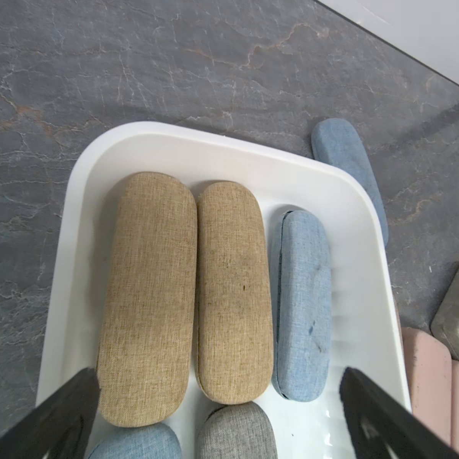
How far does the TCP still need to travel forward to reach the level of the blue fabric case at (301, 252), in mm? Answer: 137 mm
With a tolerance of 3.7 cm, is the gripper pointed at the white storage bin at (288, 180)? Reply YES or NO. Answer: NO
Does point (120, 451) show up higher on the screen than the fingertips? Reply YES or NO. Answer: NO
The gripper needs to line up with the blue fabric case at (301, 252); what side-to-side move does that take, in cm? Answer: 7.2 cm right
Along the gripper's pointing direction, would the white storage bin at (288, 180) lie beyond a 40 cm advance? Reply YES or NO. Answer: NO
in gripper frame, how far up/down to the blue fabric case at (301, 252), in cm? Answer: 3.3 cm down
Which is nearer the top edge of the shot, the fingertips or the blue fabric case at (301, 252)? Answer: the blue fabric case at (301, 252)
